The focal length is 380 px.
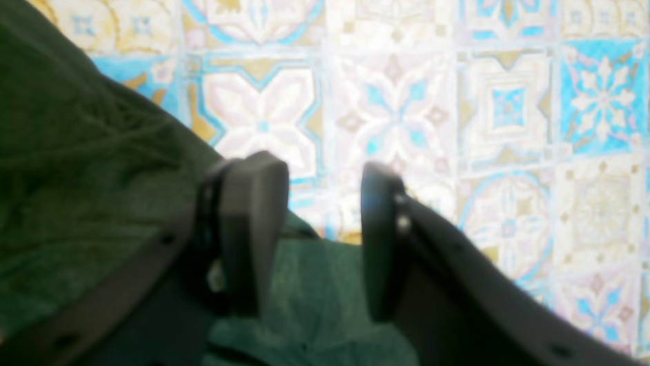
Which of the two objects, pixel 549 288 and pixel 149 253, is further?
pixel 549 288

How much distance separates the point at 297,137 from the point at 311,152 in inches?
0.49

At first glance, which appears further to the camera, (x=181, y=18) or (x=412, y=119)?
(x=412, y=119)

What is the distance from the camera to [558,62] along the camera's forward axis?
295mm

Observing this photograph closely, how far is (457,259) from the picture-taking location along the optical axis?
0.242ft

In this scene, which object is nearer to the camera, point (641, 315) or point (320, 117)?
point (320, 117)

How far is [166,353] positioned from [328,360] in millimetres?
185

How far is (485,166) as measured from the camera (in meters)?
0.278

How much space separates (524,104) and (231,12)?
0.213m

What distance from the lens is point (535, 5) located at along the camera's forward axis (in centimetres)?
28.7

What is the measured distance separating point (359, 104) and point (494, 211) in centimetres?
12.9

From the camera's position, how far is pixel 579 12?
300mm

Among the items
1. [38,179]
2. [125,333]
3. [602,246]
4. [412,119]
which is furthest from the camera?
[602,246]

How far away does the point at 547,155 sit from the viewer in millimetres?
295

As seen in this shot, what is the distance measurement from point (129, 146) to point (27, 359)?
5.71 inches

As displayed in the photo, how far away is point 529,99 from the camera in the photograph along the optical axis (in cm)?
28.8

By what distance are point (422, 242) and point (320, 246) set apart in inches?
6.09

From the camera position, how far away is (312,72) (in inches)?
9.31

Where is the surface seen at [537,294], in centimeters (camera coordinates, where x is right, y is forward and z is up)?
(16.5, 29.7, -8.7)

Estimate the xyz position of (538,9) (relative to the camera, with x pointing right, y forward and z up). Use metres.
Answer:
(0.154, 0.288, 0.125)

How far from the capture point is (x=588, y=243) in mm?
312

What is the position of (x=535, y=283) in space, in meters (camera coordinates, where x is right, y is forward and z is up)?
(0.164, 0.296, -0.079)

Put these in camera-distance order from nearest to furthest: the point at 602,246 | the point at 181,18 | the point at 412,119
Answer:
the point at 181,18
the point at 412,119
the point at 602,246
